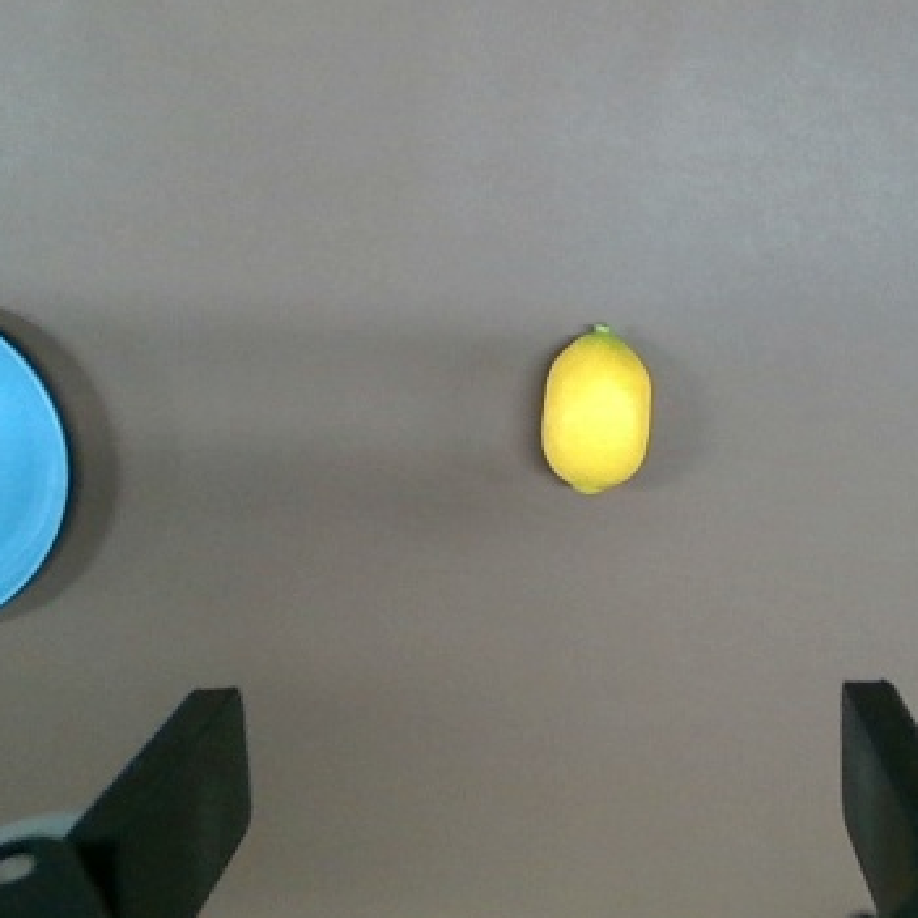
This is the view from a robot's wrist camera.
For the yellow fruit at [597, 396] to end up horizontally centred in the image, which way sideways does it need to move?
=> left
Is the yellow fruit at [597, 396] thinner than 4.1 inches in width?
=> yes
